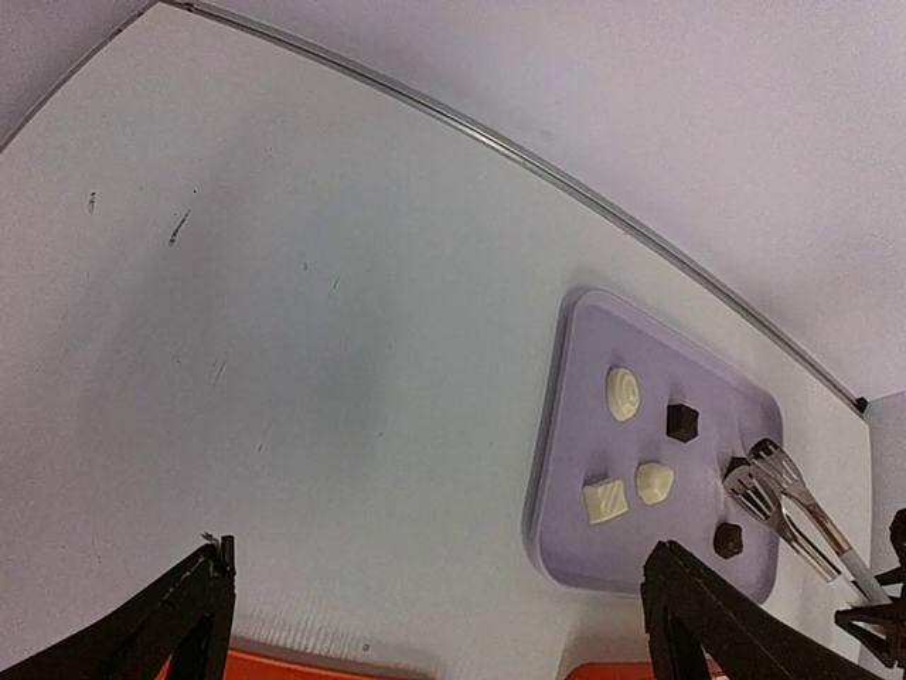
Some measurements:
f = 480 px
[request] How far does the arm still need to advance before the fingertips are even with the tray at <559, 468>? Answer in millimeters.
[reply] 175 mm
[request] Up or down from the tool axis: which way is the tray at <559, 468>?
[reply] down
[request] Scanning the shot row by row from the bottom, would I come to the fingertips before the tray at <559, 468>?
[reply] yes
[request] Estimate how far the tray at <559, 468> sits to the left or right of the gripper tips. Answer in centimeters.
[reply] 7.9 cm to the right
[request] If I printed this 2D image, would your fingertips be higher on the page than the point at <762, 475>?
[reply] no
